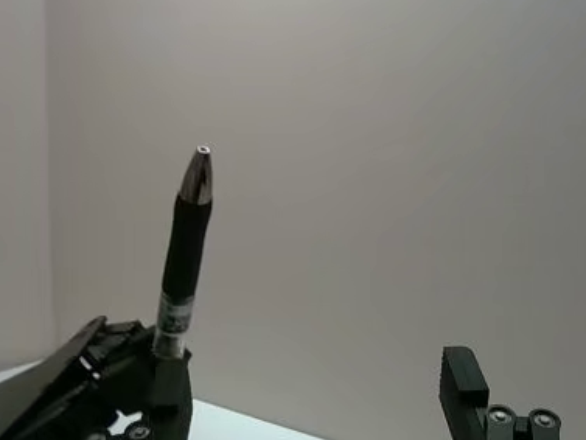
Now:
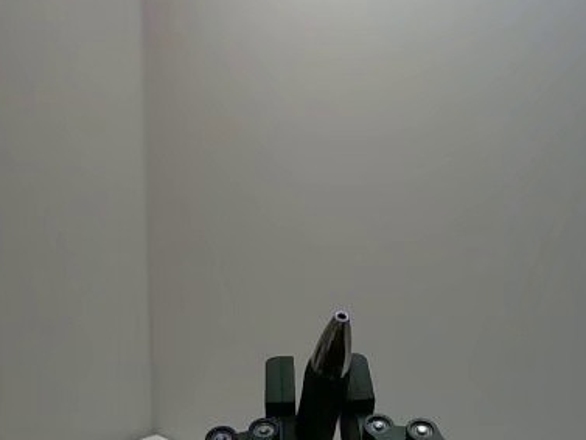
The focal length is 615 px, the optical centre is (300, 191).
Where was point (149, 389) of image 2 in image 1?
[51, 308]
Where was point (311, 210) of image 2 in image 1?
[214, 131]
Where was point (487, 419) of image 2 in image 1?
[369, 321]
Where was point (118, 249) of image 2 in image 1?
[18, 168]
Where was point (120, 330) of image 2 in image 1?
[20, 249]
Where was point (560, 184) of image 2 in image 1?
[441, 108]
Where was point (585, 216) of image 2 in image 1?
[461, 138]
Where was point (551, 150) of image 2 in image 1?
[435, 76]
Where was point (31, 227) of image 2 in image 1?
out of view
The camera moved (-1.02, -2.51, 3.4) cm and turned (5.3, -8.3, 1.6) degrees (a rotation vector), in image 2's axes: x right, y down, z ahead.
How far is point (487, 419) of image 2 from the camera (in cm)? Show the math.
In image 1: (369, 321)
Lens distortion: small
Corrected for the turn = (369, 321) rotated by (-5.3, 8.3, -1.6) degrees = (469, 383)
Disparity in y = 383 - 419 = -36 px
Pixels from centre = 383 - 191 = 192 px
Depth = (focal length * move down - pixels from centre * move ahead) / disparity = (615 * (-2.51) - 192 * 3.4) / (-36) = (-1543.65 - 652.8) / (-36) = -2196.45 / (-36) = 61.0 cm
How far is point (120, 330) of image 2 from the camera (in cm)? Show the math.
In image 1: (20, 249)
Lens distortion: small
Corrected for the turn = (20, 249) rotated by (-5.3, 8.3, -1.6) degrees = (121, 309)
Disparity in y = 309 - 330 = -21 px
Pixels from centre = 309 - 191 = 118 px
Depth = (focal length * move down - pixels from centre * move ahead) / disparity = (615 * (-2.51) - 118 * 3.4) / (-21) = (-1543.65 - 401.2) / (-21) = -1944.85 / (-21) = 92.6 cm
